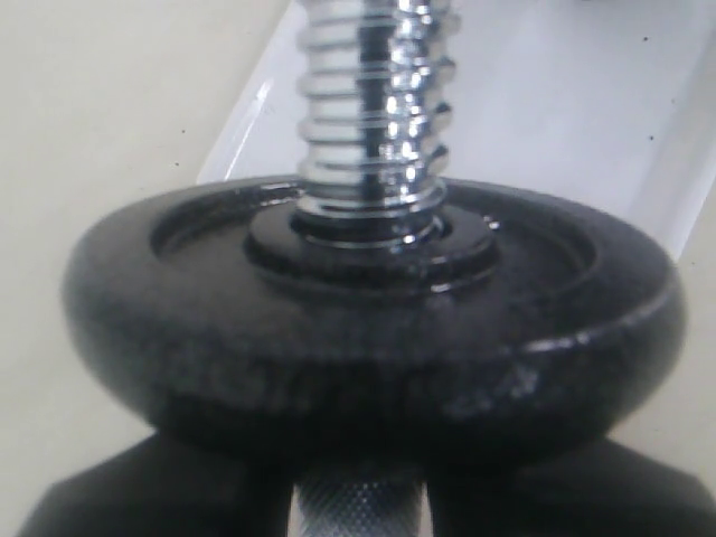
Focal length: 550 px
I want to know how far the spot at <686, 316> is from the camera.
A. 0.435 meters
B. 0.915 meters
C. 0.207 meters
C
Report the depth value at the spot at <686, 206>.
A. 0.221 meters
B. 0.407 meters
A
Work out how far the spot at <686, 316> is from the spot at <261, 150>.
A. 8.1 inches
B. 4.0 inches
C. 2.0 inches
A
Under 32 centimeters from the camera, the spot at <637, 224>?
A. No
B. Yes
B
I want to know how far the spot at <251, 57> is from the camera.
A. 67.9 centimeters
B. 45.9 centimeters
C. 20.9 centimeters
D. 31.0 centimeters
D
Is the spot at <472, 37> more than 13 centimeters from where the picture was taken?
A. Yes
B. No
A
